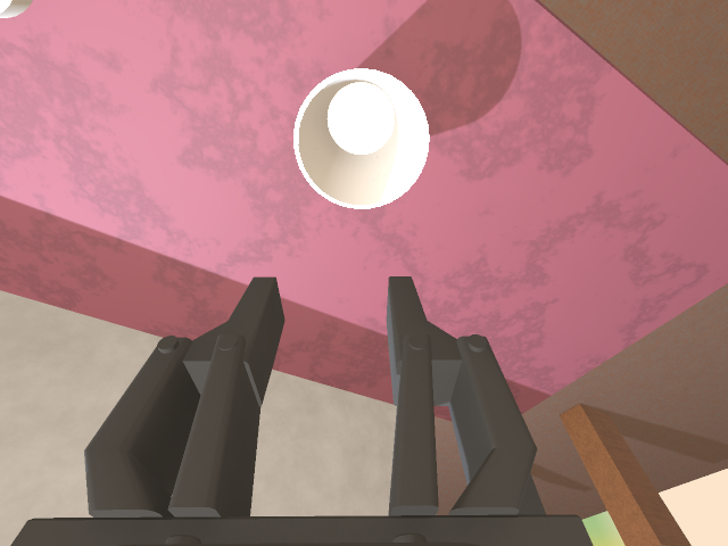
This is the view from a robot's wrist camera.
How far from the camera would you say the cup seen at [361, 138] is?
a: 3.0 centimeters
b: 13.6 centimeters
c: 28.6 centimeters
d: 6.4 centimeters
Answer:
c
With point [455, 319] as zero, what's the depth of point [342, 471]?
a: 100.9 centimeters
b: 47.6 centimeters
c: 22.5 centimeters
Answer:
c
Who's closer to the camera, point [0, 509] or point [476, 89]?
a: point [0, 509]
b: point [476, 89]
Answer:
b
In the actual world, point [455, 319] is how far from the cup seen at [361, 138]?
a: 12.5 centimeters
b: 26.3 centimeters
c: 55.4 centimeters
d: 5.9 centimeters
Answer:
b
Please tell me the depth of point [304, 468] as seen from the camera.
a: 89.8 centimeters
b: 30.4 centimeters
c: 62.6 centimeters
d: 43.6 centimeters
Answer:
c
